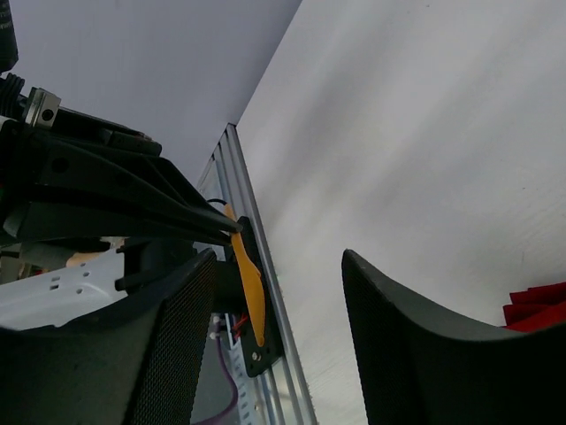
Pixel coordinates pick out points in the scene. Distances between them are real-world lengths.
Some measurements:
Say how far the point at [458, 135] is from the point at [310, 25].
Around 28.3 cm.

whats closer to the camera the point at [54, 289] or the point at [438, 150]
Should be the point at [438, 150].

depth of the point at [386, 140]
Somewhere near 29.1 cm.

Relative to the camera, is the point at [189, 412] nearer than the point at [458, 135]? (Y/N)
Y.

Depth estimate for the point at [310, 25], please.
It's 43.3 cm away.

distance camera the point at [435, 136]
The point at [435, 136] sits about 25.1 cm away.

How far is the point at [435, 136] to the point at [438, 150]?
approx 1.1 cm

